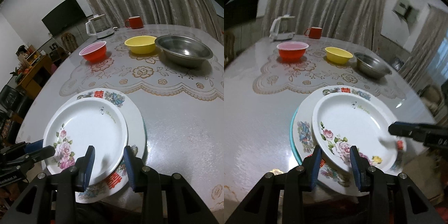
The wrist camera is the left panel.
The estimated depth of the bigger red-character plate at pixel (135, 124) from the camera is 13.7 cm.
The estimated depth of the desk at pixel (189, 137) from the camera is 13.3 cm.
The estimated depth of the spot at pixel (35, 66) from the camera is 200.2 cm.
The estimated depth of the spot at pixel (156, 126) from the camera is 16.5 cm.
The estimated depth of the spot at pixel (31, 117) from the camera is 34.0 cm.
